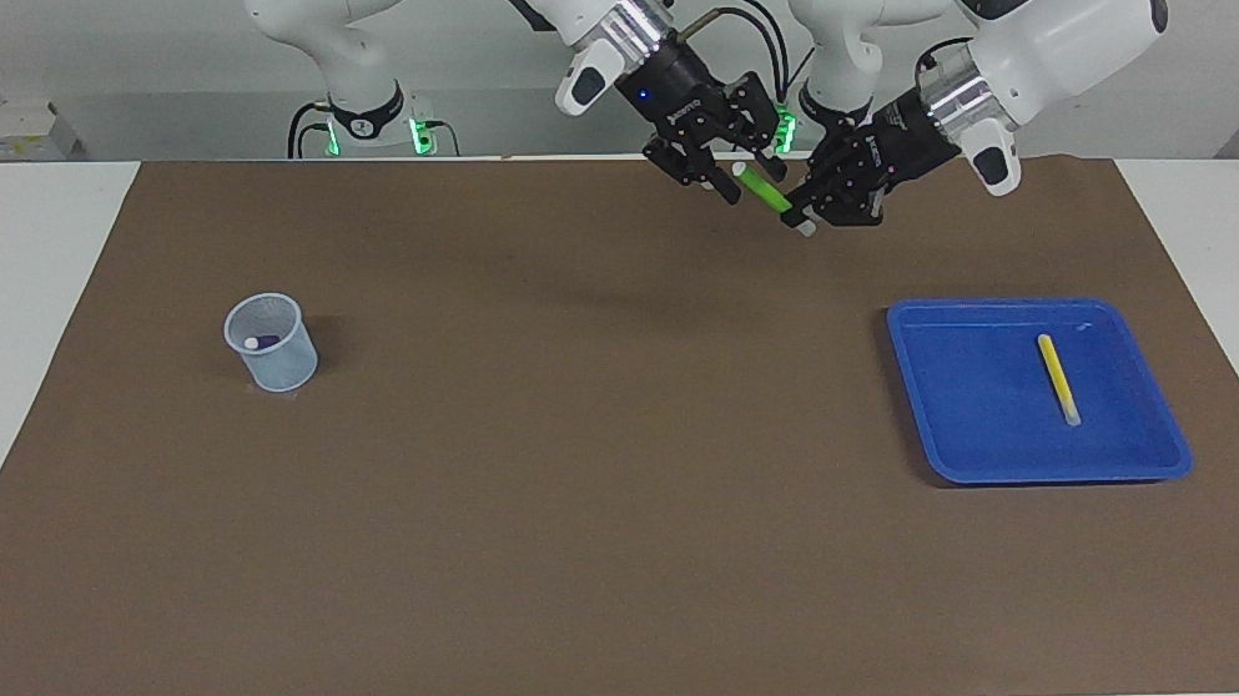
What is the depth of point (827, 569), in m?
0.868
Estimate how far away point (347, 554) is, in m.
0.868
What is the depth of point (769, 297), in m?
1.089
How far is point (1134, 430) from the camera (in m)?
0.975
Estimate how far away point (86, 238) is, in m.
1.124
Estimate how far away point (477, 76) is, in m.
1.858
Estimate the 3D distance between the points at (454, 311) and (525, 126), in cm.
105.0
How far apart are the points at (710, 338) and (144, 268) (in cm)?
81.4
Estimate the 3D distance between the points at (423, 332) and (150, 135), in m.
1.379
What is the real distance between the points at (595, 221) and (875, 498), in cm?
55.4
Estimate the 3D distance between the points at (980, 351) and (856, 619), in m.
0.415
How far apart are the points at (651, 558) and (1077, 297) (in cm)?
71.0
